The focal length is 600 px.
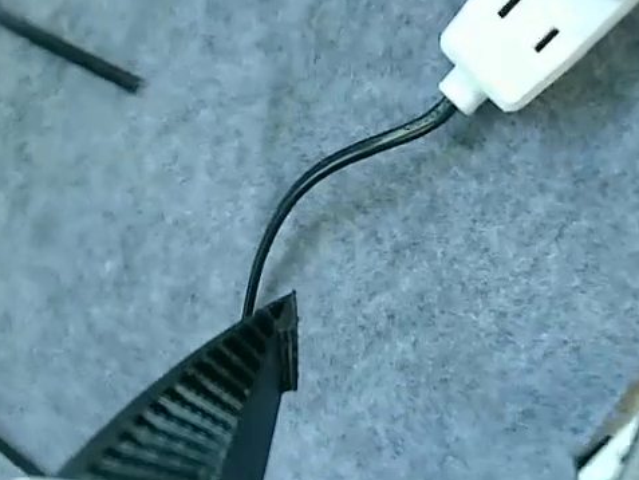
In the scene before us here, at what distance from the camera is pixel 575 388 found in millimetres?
181

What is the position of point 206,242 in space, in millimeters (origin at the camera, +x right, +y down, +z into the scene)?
(-39, 1, 209)

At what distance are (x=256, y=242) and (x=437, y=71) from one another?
0.261ft

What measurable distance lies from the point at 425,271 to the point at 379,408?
5.1 cm

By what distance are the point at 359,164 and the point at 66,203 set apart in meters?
0.113

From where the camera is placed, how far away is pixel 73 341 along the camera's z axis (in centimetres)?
24.2

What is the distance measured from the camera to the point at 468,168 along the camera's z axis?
17.5cm

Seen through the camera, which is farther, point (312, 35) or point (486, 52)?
point (312, 35)

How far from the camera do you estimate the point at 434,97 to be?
172 millimetres

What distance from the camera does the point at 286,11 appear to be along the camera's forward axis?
179 mm

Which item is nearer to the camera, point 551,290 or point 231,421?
point 231,421

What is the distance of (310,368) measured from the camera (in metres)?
0.209

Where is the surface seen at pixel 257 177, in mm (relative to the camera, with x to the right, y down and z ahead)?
(-20, -20, 196)

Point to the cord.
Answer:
[342, 160]

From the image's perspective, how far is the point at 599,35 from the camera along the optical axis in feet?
0.462

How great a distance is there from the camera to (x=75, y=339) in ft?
0.792

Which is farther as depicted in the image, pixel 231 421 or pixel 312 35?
pixel 312 35

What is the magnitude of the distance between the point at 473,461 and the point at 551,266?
0.071 metres
